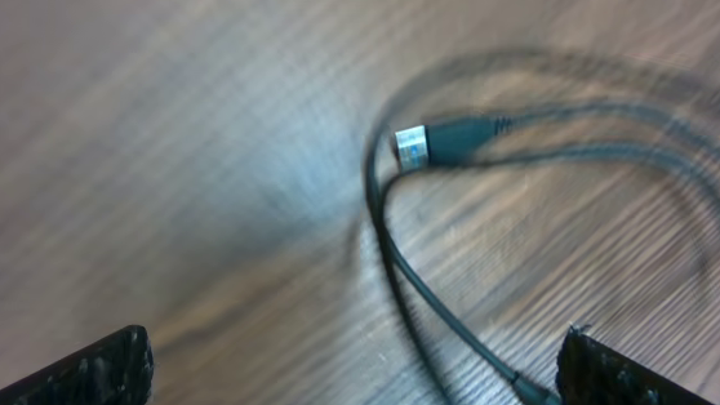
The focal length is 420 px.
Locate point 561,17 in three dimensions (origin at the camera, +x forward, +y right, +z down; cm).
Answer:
(19.6, 9.5, -8.7)

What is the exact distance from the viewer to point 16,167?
0.16 meters

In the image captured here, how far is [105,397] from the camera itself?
0.259 feet

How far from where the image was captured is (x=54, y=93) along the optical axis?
161 mm

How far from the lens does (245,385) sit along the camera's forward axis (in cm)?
16.2

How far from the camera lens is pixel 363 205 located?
175 millimetres

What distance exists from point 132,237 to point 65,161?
0.127 ft

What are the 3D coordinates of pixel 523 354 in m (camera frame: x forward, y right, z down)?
(0.179, 0.070, 0.065)

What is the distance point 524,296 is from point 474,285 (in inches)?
0.93

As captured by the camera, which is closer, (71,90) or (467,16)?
(71,90)

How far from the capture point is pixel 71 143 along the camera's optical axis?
0.16 metres

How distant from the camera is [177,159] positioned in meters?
0.17

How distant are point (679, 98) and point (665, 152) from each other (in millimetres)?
29

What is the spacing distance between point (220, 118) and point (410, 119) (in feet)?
0.26

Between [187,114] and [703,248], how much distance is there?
241mm

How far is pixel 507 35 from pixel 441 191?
0.261 ft

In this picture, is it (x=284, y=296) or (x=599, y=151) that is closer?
(x=284, y=296)

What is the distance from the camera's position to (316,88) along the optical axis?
176 millimetres

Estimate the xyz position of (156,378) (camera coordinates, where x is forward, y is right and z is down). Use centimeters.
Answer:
(15.8, -7.7, 6.7)

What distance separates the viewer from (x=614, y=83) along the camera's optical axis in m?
0.20
